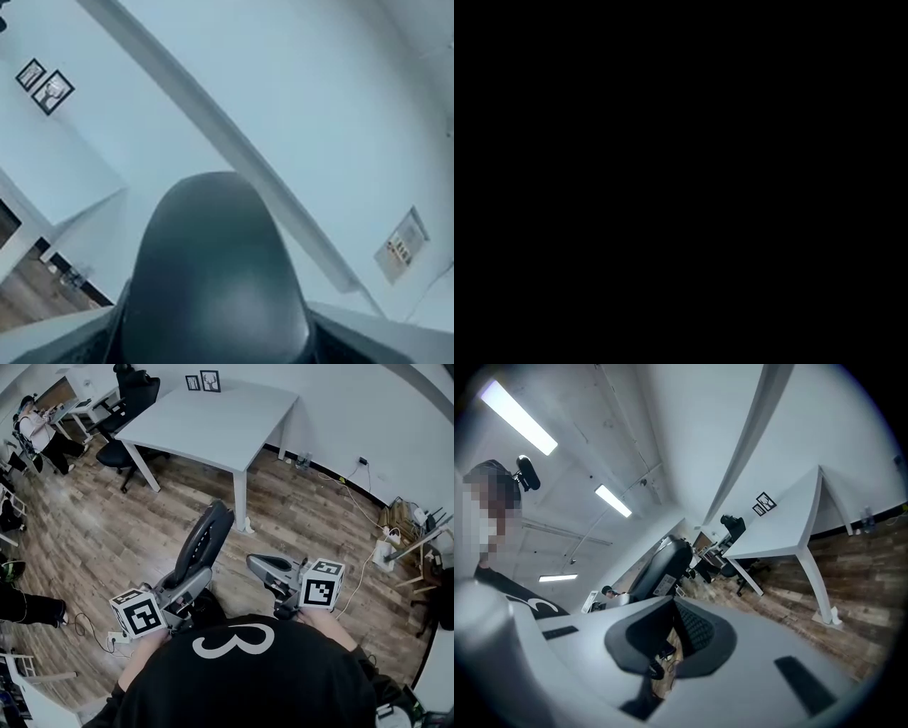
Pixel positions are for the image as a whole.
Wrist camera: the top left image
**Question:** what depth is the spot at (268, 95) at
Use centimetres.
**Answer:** about 143.6 centimetres

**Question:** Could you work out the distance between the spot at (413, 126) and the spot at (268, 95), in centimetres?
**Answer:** about 125.8 centimetres

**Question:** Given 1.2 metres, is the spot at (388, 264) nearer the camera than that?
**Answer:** no

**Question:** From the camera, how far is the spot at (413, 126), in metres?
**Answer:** about 1.736 metres

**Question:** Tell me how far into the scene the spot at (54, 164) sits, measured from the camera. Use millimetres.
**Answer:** about 735 millimetres

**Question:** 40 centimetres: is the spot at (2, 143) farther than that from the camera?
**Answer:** yes

